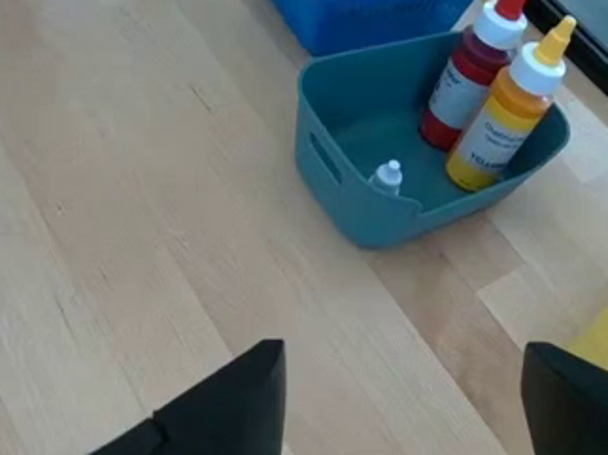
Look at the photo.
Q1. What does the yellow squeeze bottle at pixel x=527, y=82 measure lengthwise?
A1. Approximately 11.5cm.

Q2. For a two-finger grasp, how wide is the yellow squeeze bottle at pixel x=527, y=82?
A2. Approximately 3.3cm.

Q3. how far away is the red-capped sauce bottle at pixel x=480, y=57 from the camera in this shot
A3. Approximately 35.2cm.

